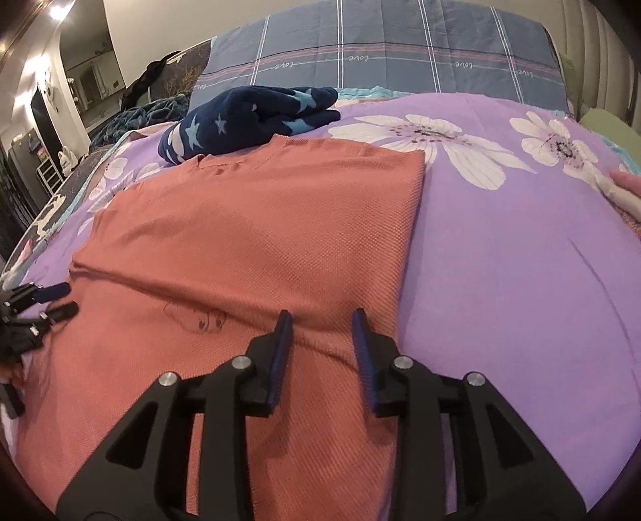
Point (134,308) and the blue plaid pillow at (380,52) sit about 900 mm from each other.
Point (156,158) and point (489,153) sit about 671 mm from each other.
Point (515,356) and point (365,88) sit about 784 mm from each other.
Point (360,302) and point (488,352) sit about 65 mm from each other.
In this photo, of point (134,308) and the blue plaid pillow at (380,52), the more distant one is the blue plaid pillow at (380,52).
Measured from the camera, point (489,153) is 196 mm away.
Of point (156,158) and point (365,88), the more distant from the viewpoint is point (365,88).
